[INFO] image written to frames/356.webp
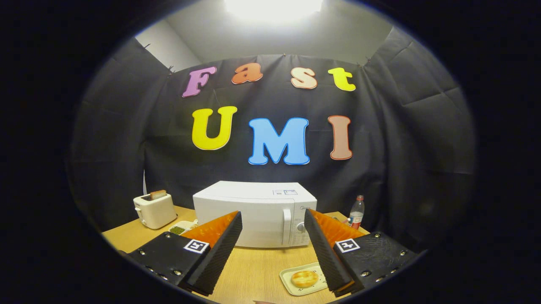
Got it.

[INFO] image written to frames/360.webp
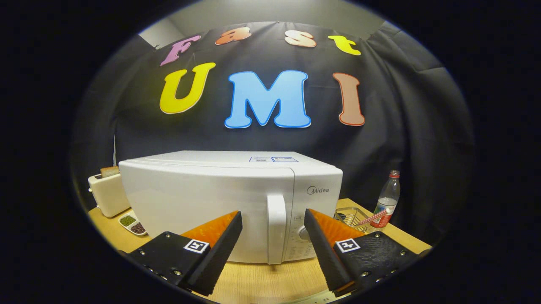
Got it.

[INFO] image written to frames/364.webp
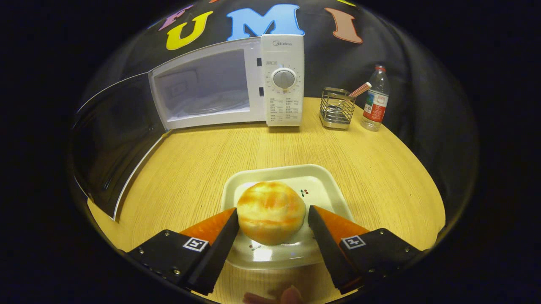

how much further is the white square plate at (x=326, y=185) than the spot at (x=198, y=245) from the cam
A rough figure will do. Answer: 12 cm
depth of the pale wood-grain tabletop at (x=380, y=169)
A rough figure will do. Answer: 20 cm
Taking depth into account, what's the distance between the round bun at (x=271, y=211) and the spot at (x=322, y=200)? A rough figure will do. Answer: 9 cm
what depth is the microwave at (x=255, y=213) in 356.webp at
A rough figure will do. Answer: 39 cm
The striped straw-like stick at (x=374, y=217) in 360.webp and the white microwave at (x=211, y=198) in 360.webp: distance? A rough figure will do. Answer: 31 cm
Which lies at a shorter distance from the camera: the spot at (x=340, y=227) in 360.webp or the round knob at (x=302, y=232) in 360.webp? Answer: the spot at (x=340, y=227) in 360.webp
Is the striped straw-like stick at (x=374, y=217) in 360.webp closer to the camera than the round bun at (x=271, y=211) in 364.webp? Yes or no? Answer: no
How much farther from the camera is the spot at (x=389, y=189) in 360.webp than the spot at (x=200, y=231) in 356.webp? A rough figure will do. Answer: 16 cm
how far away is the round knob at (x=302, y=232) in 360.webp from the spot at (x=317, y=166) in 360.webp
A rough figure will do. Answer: 11 cm
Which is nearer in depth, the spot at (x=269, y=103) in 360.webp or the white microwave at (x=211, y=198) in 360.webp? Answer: the white microwave at (x=211, y=198) in 360.webp
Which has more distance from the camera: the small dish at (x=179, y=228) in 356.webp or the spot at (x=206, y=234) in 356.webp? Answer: the small dish at (x=179, y=228) in 356.webp
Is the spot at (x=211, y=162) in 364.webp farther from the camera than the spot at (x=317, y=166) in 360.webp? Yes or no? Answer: yes
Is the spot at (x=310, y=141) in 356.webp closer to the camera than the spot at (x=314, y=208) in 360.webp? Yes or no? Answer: no
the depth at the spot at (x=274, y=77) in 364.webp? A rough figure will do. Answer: 21 cm
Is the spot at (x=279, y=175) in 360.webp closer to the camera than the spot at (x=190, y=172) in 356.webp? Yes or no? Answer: yes
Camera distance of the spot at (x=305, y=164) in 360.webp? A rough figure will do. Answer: 20 cm
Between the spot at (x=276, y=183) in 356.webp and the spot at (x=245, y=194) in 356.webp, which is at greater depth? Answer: the spot at (x=276, y=183) in 356.webp
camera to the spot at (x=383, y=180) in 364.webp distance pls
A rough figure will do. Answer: 18 cm
